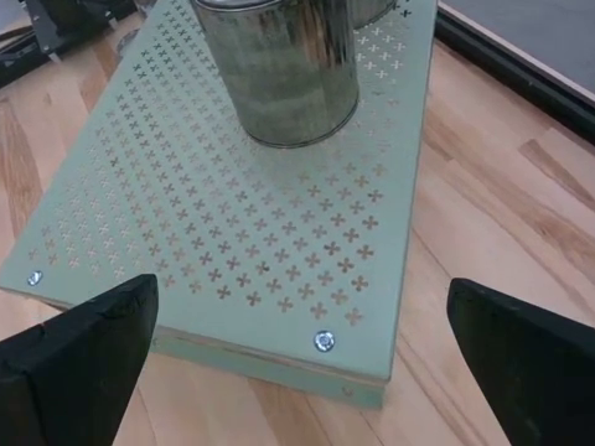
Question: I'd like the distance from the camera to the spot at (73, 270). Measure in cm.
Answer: 21.8 centimeters.

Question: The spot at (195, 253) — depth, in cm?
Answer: The depth is 21.0 centimeters.

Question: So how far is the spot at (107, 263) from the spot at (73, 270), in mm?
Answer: roughly 21 millimeters

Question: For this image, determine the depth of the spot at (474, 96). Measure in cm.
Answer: Looks like 41.9 centimeters.

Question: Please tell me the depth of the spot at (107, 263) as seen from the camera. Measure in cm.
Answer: Depth: 21.7 centimeters.

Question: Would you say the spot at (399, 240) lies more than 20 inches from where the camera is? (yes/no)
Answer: no

